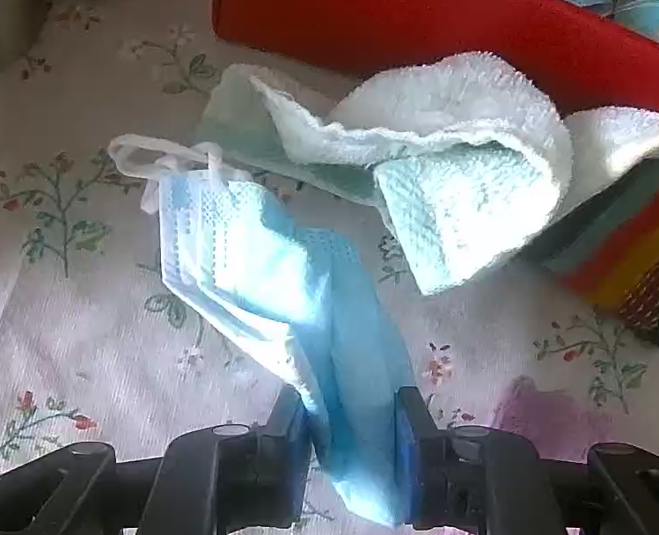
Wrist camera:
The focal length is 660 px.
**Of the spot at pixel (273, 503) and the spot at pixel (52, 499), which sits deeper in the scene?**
the spot at pixel (273, 503)

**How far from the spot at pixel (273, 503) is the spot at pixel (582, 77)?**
18.3 centimeters

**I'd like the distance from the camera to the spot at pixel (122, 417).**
18.5 centimeters

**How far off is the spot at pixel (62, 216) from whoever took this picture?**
20.1 centimeters

